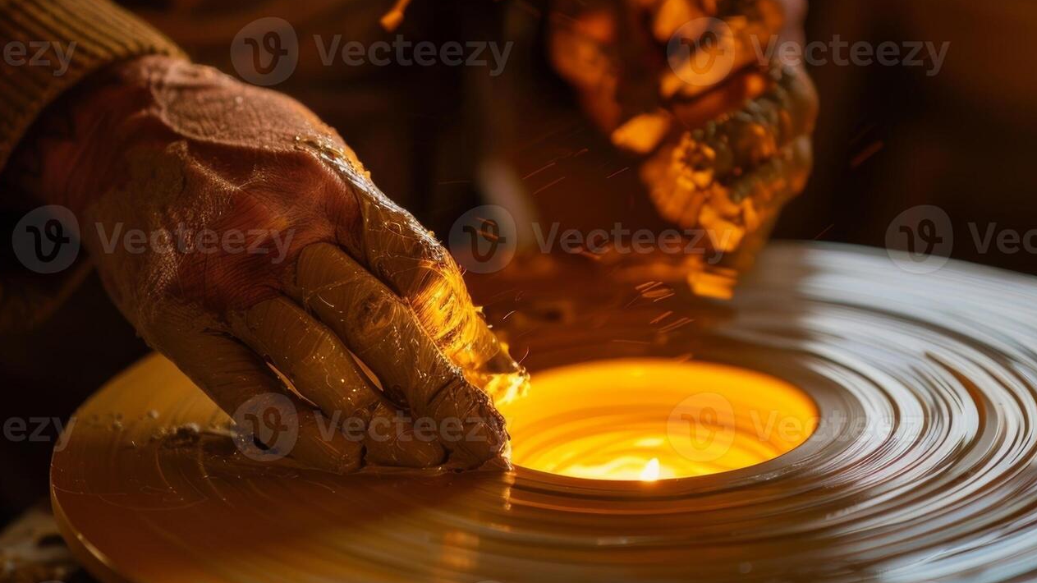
(1) Work out how far the glowing orange clay is from the camera's viewpoint.
Solution: 20.9 inches
(2) The spot at pixel (336,190) and the glowing orange clay located at (653,420): distance?
Solution: 5.8 inches
(3) For the spot at pixel (21,410) and the spot at pixel (869,537), how much farther from the camera is the first?
Solution: 11.2 inches
(4) For the log: distance between the spot at pixel (869,537) and the spot at pixel (21,410)?
Solution: 16.1 inches
(5) Quick one: depth of the spot at pixel (561,544)?
Solution: 15.8 inches
(6) Range to the spot at pixel (336,190)?
Solution: 17.9 inches
